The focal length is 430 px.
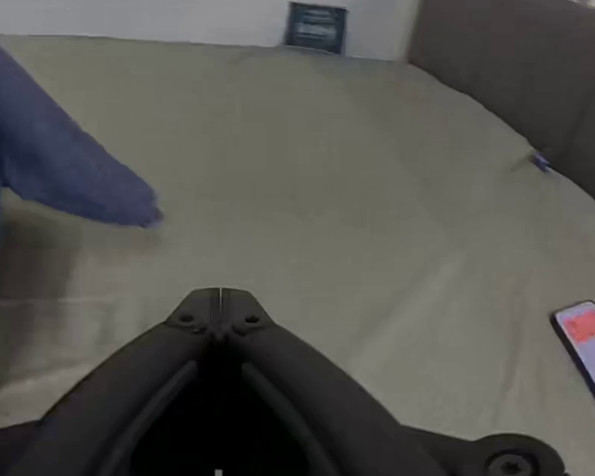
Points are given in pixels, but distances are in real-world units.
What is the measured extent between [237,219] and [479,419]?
322mm

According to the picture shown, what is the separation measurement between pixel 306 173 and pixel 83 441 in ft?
1.745

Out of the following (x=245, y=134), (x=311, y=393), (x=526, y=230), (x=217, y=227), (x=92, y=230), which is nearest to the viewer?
(x=311, y=393)

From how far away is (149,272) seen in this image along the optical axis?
15.51 inches

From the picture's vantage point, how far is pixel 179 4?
93.3 cm

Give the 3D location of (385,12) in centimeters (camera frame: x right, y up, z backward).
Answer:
(27.6, 63.2, -110.6)

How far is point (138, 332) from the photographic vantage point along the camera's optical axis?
344mm

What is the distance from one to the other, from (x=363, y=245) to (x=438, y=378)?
0.573 ft

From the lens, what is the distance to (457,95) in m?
0.866

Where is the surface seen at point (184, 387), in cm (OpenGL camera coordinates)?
(-2.1, -3.1, -8.2)

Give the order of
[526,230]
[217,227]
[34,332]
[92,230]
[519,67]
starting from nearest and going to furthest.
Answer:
[34,332], [92,230], [217,227], [526,230], [519,67]

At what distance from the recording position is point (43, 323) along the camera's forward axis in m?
0.321

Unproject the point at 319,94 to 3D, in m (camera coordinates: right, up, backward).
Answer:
(0.048, 0.278, -0.805)

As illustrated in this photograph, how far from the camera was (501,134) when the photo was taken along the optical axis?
734 mm

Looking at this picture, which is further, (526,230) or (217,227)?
(526,230)

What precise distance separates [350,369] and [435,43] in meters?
0.906

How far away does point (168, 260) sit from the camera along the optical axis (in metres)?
0.412

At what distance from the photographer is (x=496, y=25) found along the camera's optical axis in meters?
0.776

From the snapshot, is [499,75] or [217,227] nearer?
[217,227]

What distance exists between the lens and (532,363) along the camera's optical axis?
396 mm

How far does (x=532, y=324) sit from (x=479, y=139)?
15.46 inches

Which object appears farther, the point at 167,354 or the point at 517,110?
the point at 517,110

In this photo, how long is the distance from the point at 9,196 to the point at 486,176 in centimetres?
65.2
